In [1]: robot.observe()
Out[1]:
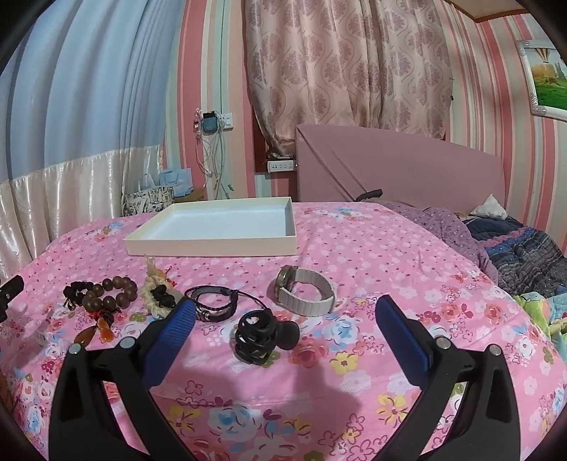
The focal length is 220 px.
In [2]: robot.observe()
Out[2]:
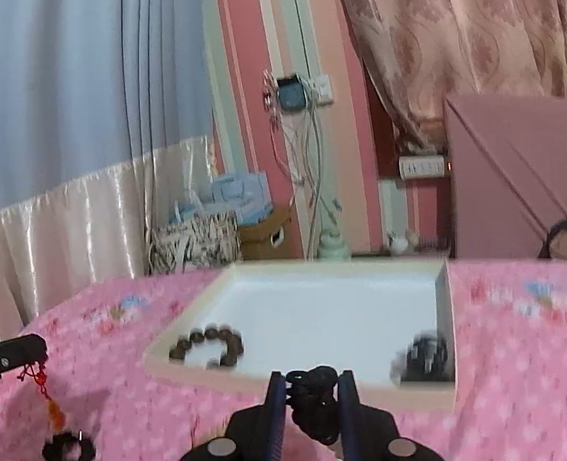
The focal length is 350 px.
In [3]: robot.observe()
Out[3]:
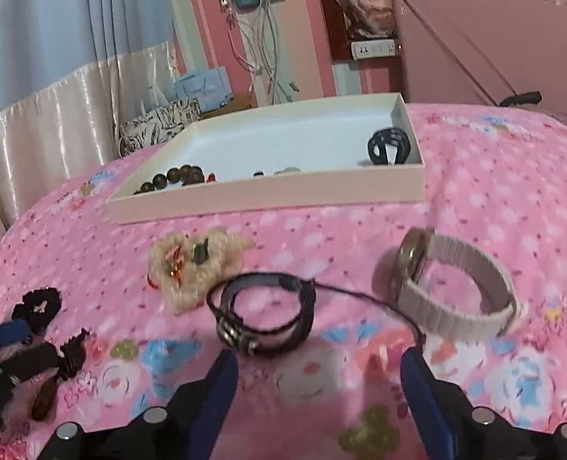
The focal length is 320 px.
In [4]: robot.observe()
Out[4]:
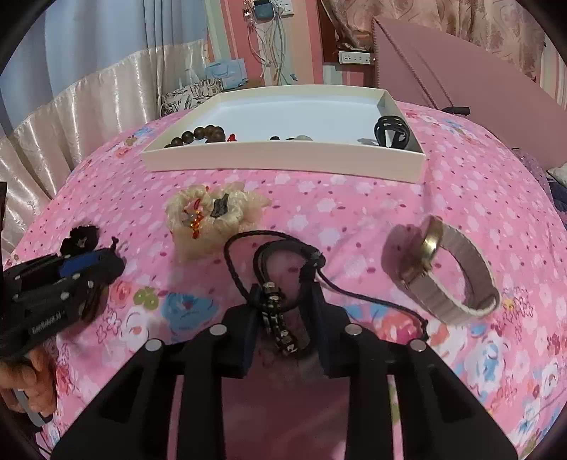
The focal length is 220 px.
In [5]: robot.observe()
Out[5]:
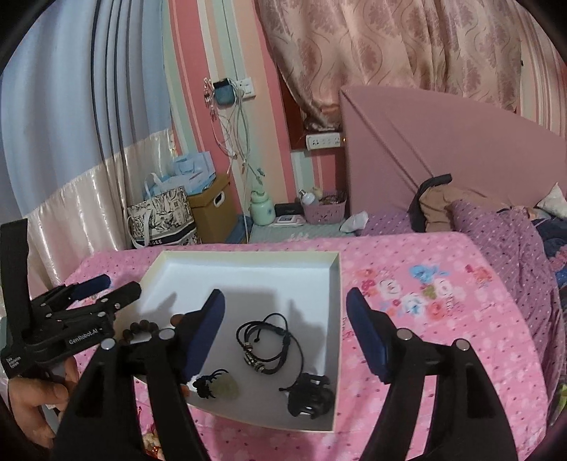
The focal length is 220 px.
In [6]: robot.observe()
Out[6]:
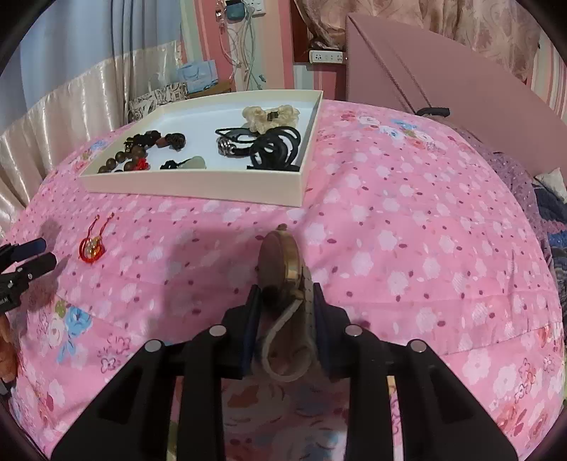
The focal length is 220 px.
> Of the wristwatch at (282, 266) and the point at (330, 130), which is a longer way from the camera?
the point at (330, 130)
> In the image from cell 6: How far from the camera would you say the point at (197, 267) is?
14.3 cm
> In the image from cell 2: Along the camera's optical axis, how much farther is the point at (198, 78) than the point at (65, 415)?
82.0 cm
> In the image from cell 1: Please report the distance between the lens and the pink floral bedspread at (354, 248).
35.1 cm
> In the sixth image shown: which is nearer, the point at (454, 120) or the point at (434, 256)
the point at (434, 256)
